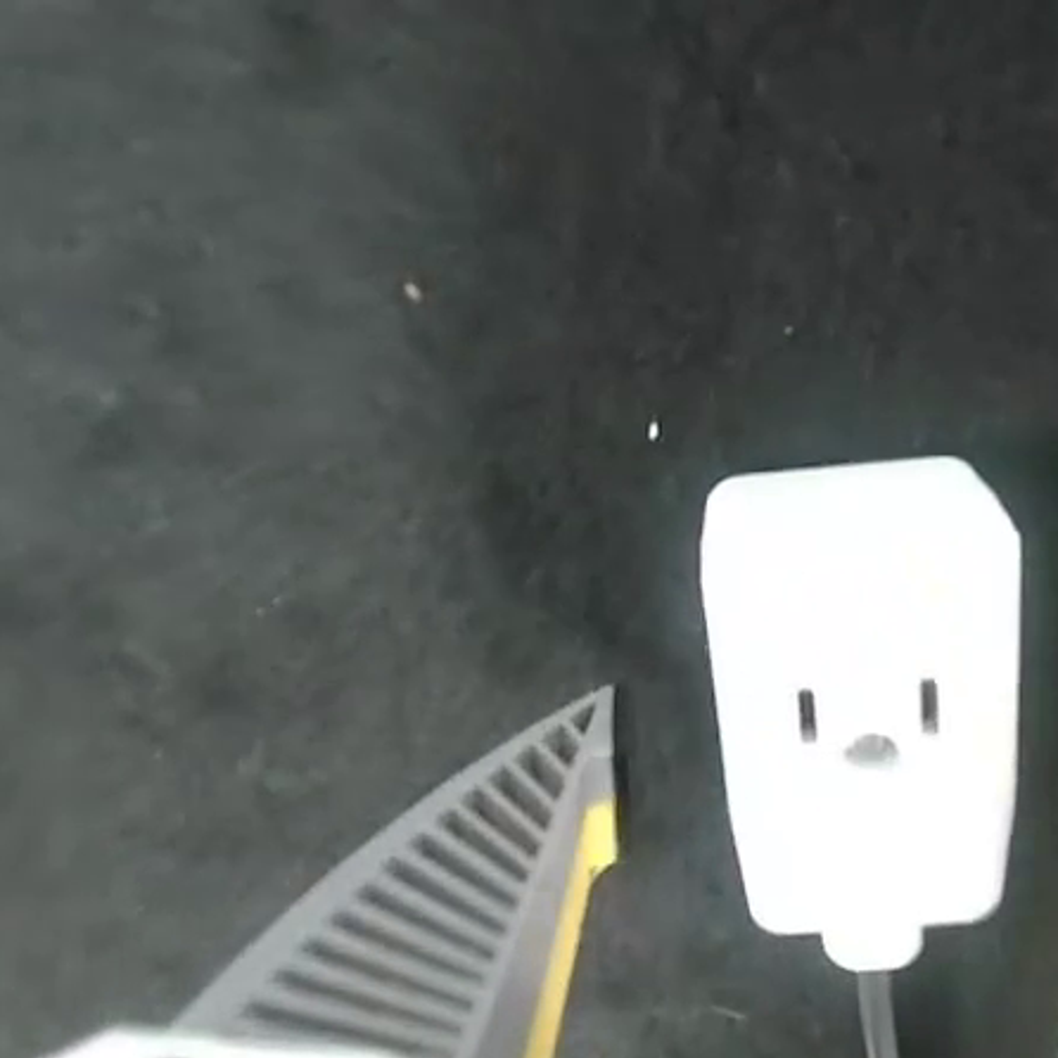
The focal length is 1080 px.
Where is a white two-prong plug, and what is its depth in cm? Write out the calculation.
Location: (857, 582)
Edges: (717, 714), (1016, 714)
Size in pixels = 1016 - 717 = 299 px
Actual size ~ 2.9 cm
Distance = focal length * actual size / size in pixels = 1080 * 2.9 / 299 = 10.5 cm
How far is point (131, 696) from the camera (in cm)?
13.3
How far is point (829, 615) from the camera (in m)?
0.10
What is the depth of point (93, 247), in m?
0.12
